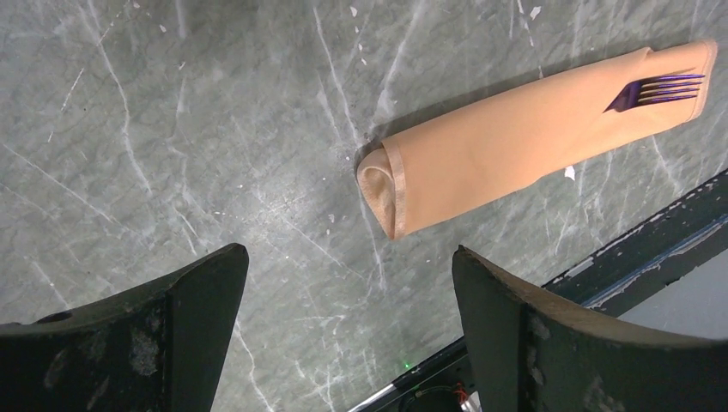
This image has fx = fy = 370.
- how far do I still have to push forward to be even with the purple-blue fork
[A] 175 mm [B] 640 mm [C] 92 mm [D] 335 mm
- [A]
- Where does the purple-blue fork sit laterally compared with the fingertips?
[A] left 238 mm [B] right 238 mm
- [B]
